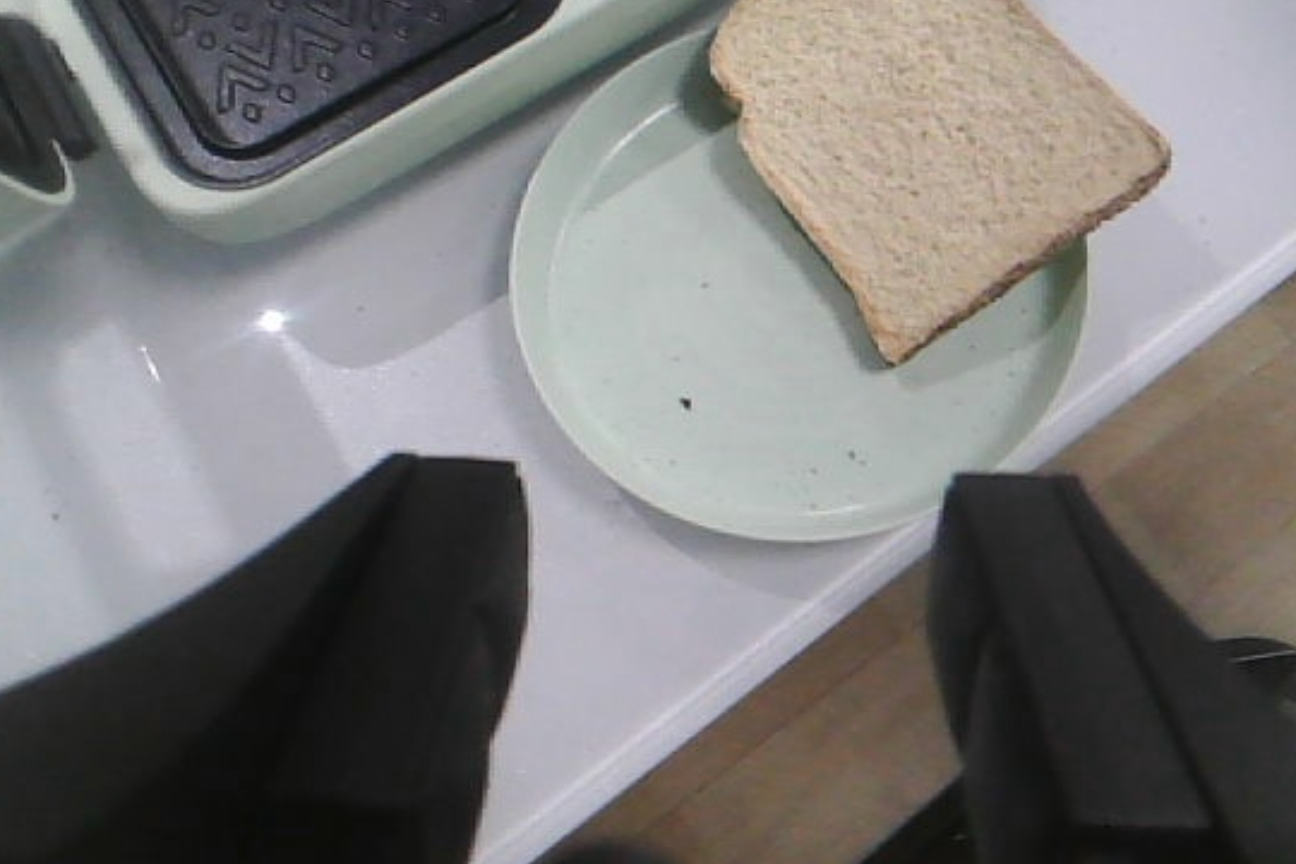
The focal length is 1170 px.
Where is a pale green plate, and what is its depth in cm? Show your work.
Location: (702, 354)
Endpoints: (531, 186), (1005, 453)
Apparent span = √((1005 − 531)² + (453 − 186)²) = 544 px
Real span ≈ 17.5 cm
Distance from the camera = focal length × real span / apparent span = 1170 × 17.5 / 544 = 37.6 cm
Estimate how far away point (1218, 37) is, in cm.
43.1
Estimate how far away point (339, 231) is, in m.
0.406
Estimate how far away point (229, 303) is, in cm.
39.7
